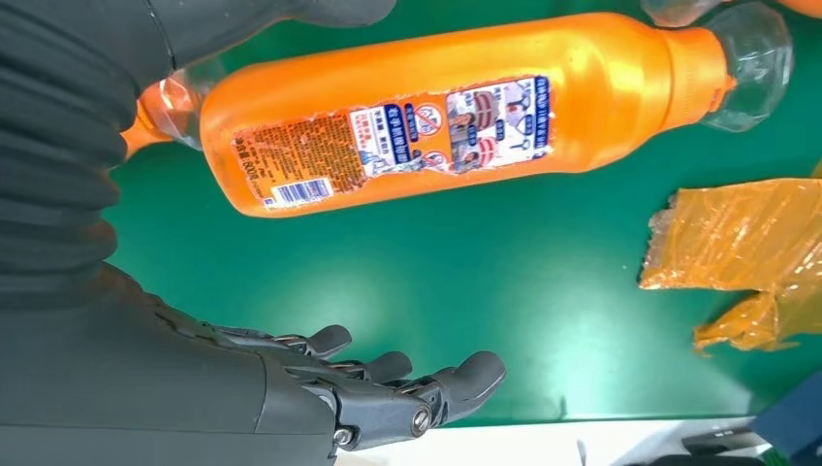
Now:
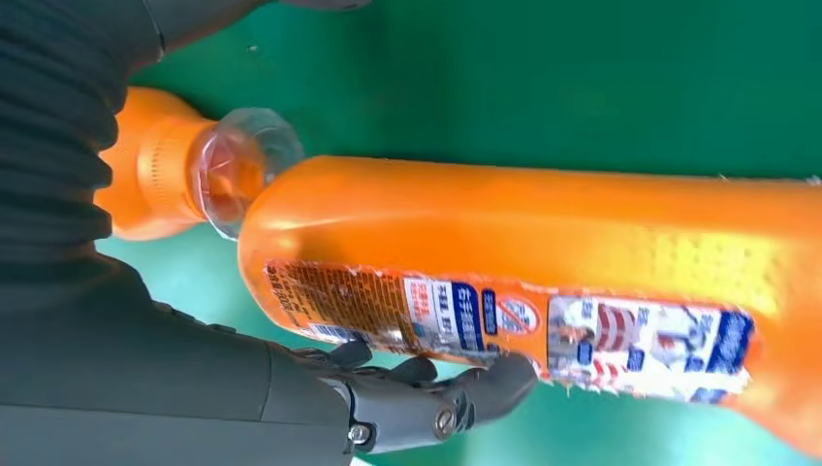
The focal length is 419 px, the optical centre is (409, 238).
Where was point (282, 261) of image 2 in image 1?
[248, 129]
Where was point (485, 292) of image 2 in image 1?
[406, 106]
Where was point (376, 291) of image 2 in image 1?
[330, 131]
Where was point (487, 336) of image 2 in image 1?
[411, 143]
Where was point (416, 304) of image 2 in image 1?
[360, 132]
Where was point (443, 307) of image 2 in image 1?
[380, 128]
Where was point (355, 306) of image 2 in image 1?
[313, 152]
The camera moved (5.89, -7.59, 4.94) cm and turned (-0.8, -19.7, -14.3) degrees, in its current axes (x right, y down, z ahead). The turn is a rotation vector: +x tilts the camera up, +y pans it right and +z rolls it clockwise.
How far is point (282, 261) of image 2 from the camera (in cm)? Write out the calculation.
In image 1: (248, 129)
Lens distortion: small
Corrected for the turn = (248, 129) rotated by (0.8, 19.7, 14.3) degrees = (428, 112)
Disparity in y = 112 - 261 = -149 px
Pixels from centre = 112 - 238 = -126 px
Depth = (focal length * move down - pixels from centre * move ahead) / disparity = (419 * (-7.59) - (-126) * 4.94) / (-149) = (-3180.21 - (-622.44)) / (-149) = -2557.77 / (-149) = 17.2 cm
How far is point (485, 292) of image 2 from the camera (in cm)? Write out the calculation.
In image 1: (406, 106)
Lens distortion: small
Corrected for the turn = (406, 106) rotated by (0.8, 19.7, 14.3) degrees = (592, 112)
Disparity in y = 112 - 292 = -180 px
Pixels from centre = 112 - 238 = -126 px
Depth = (focal length * move down - pixels from centre * move ahead) / disparity = (419 * (-7.59) - (-126) * 4.94) / (-180) = (-3180.21 - (-622.44)) / (-180) = -2557.77 / (-180) = 14.2 cm
